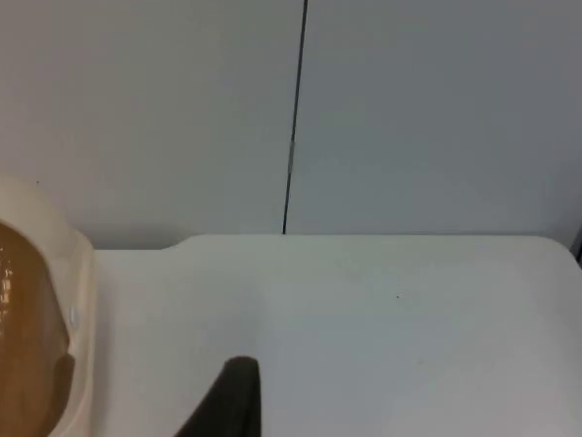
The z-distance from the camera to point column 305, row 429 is 551 mm.
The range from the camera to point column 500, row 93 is 655 mm.
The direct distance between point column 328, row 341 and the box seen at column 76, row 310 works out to 278 mm.
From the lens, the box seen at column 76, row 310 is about 457 mm away.
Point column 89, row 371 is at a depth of 439 mm.
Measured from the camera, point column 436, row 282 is 720 mm away.
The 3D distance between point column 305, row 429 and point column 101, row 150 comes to 369 mm.
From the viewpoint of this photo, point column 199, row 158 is 681 mm away.
